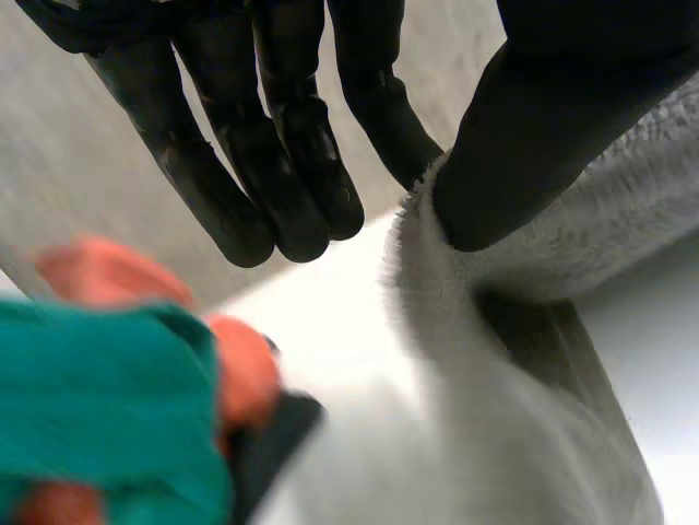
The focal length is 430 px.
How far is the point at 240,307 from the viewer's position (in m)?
0.585

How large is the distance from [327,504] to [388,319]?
17.7 centimetres

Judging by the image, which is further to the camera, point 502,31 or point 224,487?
point 502,31

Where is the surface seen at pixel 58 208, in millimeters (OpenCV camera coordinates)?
(-362, -72, 526)

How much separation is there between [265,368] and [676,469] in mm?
270

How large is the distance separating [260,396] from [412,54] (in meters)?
0.488

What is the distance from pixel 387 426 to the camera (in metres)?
0.296

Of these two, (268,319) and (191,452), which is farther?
(268,319)

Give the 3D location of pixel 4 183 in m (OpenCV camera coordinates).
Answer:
(-0.407, -0.098, 0.500)

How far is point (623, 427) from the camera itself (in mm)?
225

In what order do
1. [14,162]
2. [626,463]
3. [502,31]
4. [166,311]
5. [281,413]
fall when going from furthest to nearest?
[502,31] > [14,162] > [281,413] > [166,311] > [626,463]

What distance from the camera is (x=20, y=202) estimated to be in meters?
0.513

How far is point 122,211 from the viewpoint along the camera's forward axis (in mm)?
547

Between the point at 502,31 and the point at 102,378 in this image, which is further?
the point at 502,31

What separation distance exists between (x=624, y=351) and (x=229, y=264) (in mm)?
489

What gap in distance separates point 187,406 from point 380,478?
0.408 ft

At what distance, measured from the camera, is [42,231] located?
1.744 ft

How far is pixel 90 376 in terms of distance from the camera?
0.215 meters

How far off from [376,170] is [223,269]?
26.0cm

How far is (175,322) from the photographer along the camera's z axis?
0.257 meters

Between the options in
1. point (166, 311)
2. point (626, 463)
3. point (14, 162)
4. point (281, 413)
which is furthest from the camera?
point (14, 162)

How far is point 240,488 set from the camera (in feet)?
0.909

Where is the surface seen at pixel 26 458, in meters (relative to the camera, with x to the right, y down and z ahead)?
(-0.140, 0.083, 0.184)
